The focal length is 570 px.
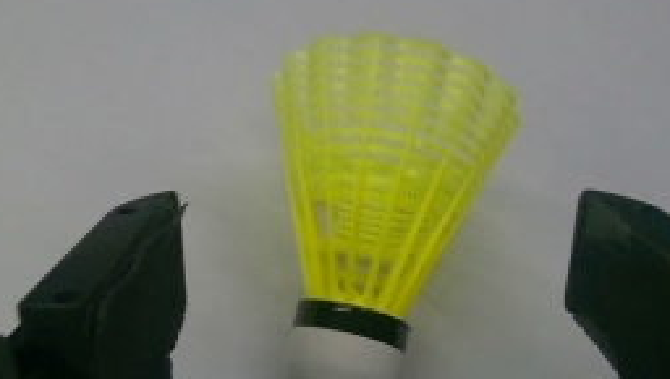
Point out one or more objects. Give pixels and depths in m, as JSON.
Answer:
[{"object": "shuttlecock", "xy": [380, 231], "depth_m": 0.124}]

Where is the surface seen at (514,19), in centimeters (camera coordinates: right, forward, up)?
(7.5, 23.8, 7.1)

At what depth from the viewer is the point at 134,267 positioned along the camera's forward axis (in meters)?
0.074

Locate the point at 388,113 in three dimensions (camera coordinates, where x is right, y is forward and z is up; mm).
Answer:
(12, 125, 17)

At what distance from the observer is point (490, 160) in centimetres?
13.6

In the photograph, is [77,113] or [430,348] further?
[77,113]

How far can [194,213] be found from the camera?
166 millimetres

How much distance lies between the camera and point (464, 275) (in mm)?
161

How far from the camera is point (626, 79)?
21.9cm

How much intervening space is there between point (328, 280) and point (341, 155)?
0.028m

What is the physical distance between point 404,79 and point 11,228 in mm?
117

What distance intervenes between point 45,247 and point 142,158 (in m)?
0.039

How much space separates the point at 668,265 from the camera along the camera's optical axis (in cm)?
7.5

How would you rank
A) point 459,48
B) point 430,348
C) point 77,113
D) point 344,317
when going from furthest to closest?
1. point 459,48
2. point 77,113
3. point 430,348
4. point 344,317

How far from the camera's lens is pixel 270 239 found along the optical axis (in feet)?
0.535

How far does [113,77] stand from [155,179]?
0.050m

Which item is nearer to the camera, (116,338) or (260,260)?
(116,338)

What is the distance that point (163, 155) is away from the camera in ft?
0.585
